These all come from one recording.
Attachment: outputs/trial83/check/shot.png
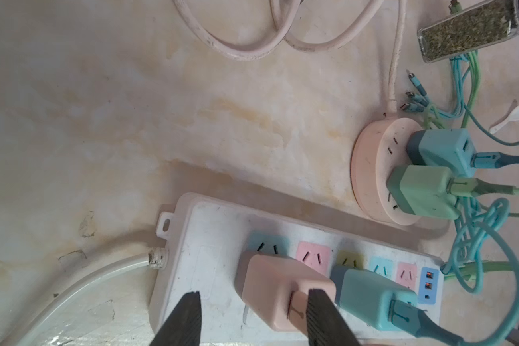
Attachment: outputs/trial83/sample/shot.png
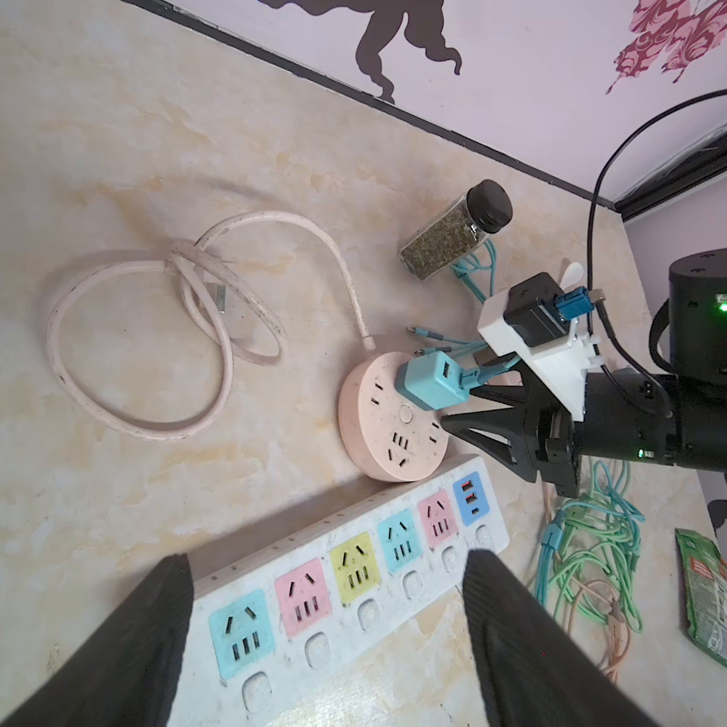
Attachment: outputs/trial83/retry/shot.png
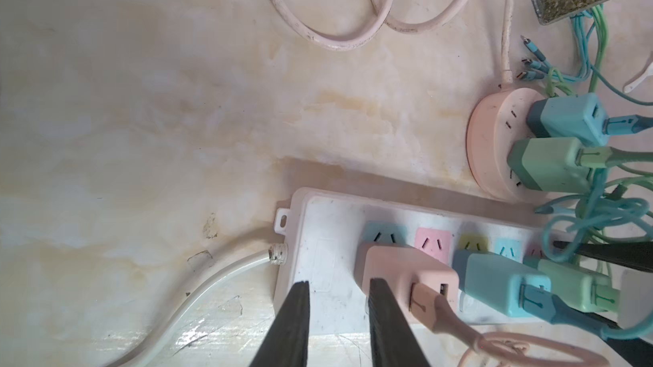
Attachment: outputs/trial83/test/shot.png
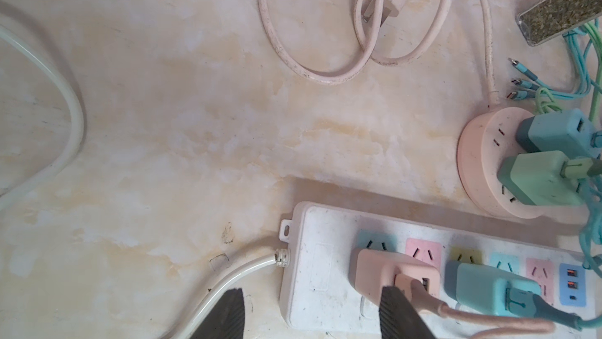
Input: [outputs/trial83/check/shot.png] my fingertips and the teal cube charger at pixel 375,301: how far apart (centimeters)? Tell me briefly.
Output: Estimated at 12.2 centimetres.
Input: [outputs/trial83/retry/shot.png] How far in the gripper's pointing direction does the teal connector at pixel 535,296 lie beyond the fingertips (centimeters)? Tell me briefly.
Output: 4.1 centimetres ahead.
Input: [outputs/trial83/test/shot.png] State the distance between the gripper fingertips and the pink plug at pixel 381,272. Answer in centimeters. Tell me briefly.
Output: 8.3 centimetres, roughly.
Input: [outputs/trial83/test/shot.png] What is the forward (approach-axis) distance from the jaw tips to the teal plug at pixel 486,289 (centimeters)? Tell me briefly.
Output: Looks like 6.6 centimetres.
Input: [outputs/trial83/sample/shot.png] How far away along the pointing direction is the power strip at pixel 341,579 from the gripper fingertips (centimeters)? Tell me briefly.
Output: 11.9 centimetres or so.
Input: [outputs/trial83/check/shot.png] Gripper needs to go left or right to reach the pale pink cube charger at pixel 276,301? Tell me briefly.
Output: Right, I think.
